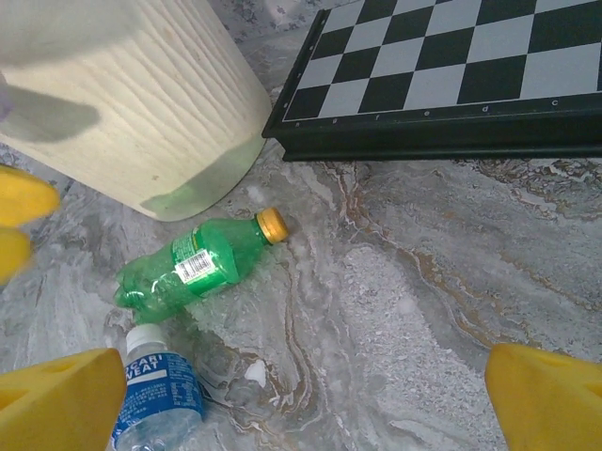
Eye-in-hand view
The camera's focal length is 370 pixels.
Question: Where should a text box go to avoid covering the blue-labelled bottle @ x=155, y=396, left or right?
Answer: Right

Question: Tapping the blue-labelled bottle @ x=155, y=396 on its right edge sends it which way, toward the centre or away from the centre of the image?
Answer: Away from the centre

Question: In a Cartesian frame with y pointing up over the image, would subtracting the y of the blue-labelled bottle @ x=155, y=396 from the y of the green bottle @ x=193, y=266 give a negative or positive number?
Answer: Positive

